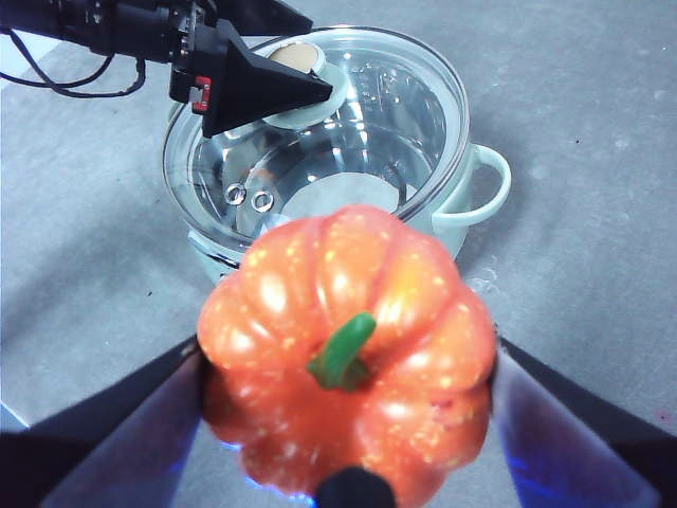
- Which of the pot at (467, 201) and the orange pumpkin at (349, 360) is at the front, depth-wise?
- the orange pumpkin
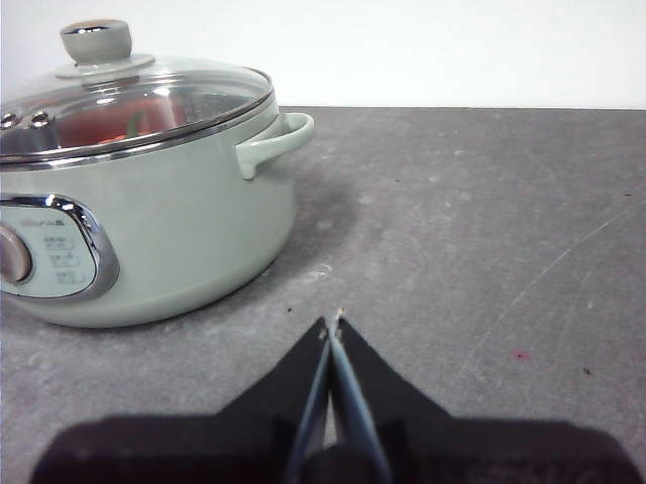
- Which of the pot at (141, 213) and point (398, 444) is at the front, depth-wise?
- point (398, 444)
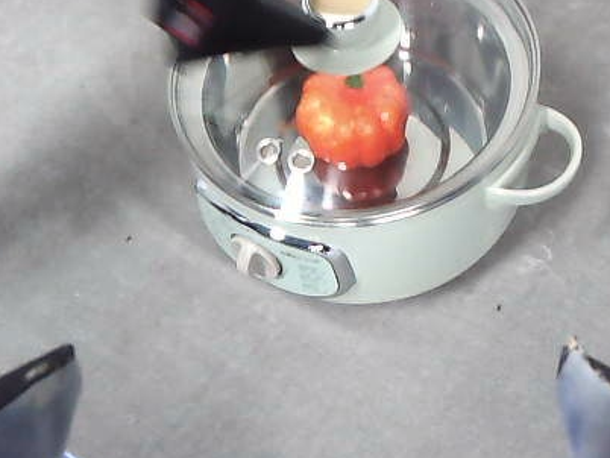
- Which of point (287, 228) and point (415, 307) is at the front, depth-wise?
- point (287, 228)
